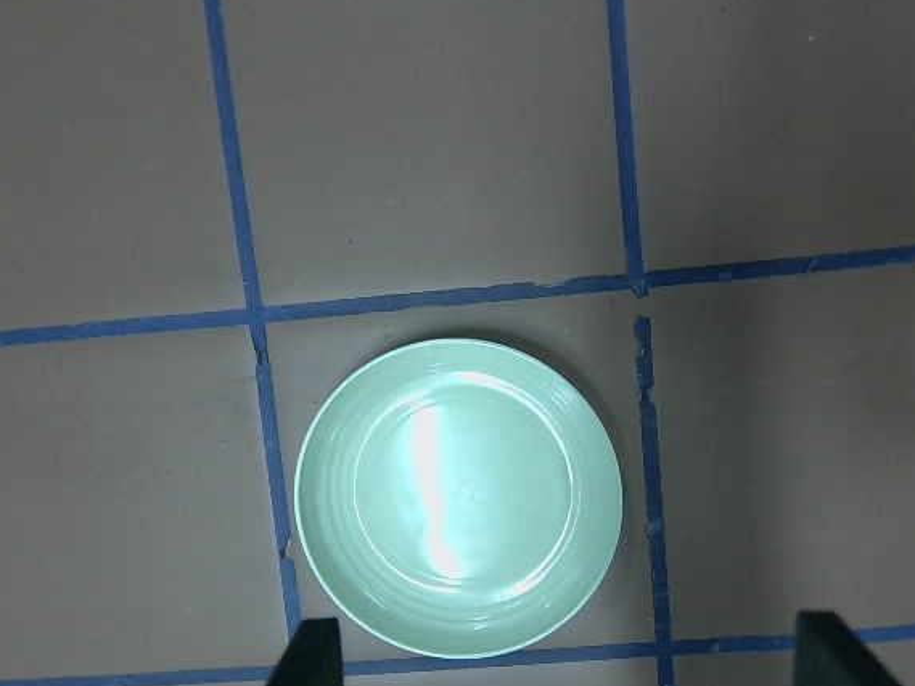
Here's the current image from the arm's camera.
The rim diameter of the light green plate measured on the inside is 18.5 centimetres.
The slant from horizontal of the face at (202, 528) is 0 deg.
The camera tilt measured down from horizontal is 81 deg.
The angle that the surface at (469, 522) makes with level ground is 1 deg.
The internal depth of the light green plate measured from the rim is 1.2 centimetres.
